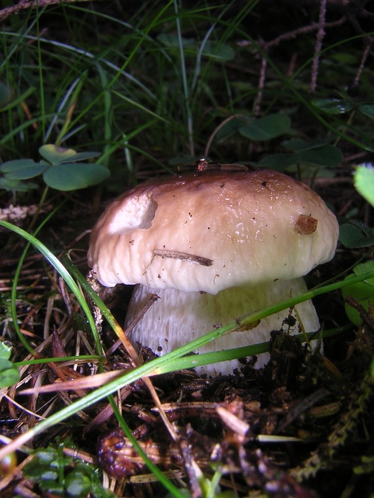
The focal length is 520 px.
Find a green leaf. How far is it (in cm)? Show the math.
Location: (75, 175)
Endpoints: (43, 178), (109, 173)
Apparent size = sqrt((109 - 43)^2 + (178 - 173)^2) = 66 px
Real size: about 2.9 cm
Depth = focal length * real size / apparent size = 520 * 2.9 / 66 = 22.8 cm
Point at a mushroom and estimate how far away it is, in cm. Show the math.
Location: (214, 255)
Endpoints: (94, 270), (336, 241)
Apparent size = sqrt((336 - 94)^2 + (270 - 241)^2) = 244 px
Real size: about 7.4 cm
Depth = focal length * real size / apparent size = 520 * 7.4 / 244 = 15.8 cm
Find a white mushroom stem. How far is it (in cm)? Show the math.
Location: (215, 314)
Endpoints: (127, 323), (315, 311)
Apparent size = sqrt((315 - 127)^2 + (323 - 311)^2) = 188 px
Real size: about 6.2 cm
Depth = focal length * real size / apparent size = 520 * 6.2 / 188 = 17.1 cm
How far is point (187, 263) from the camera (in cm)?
14.9
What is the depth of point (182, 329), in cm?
17.0
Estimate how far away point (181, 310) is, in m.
0.17
